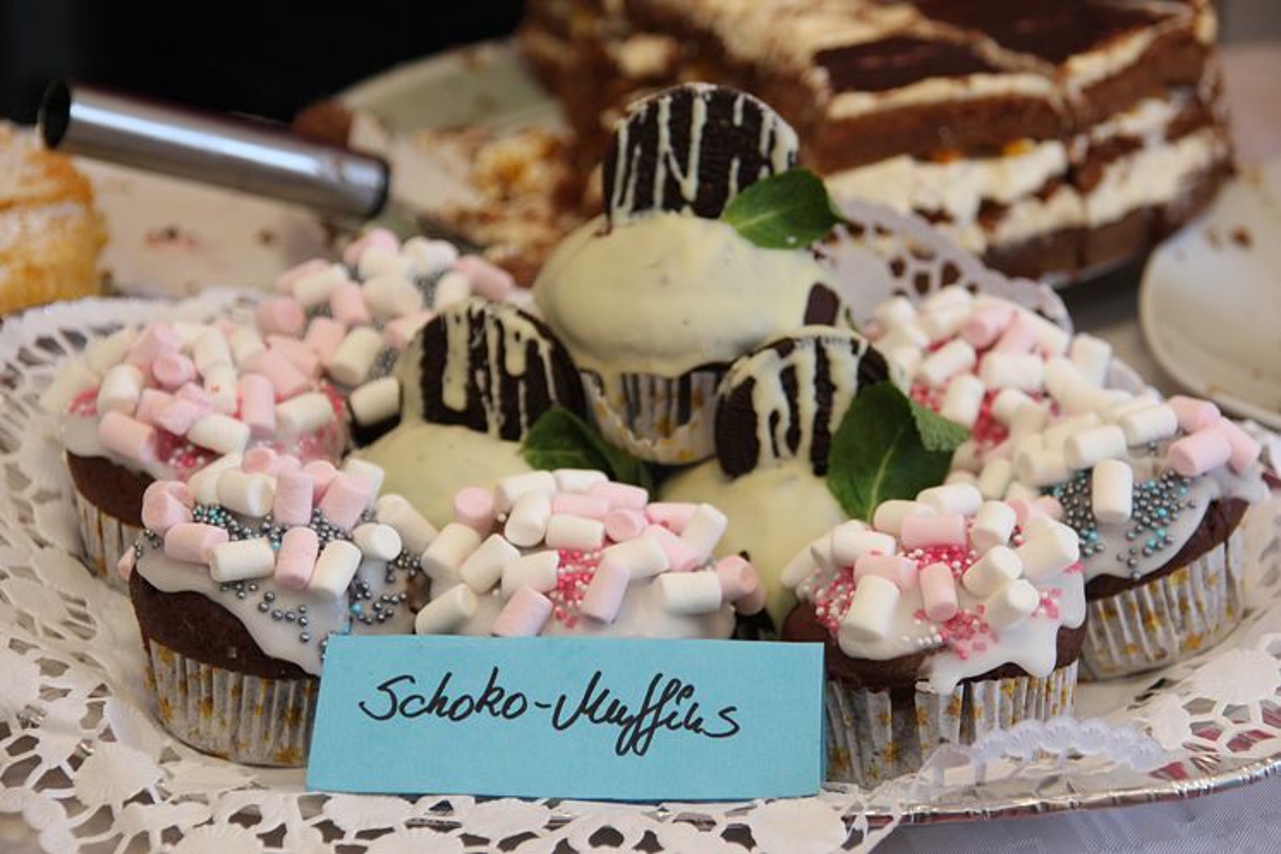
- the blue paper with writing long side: 10.2 cm
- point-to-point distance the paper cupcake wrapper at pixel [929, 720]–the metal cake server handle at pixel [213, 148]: 32.7 cm
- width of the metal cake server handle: 2.0 cm
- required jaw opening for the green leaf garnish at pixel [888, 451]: 2.5 cm
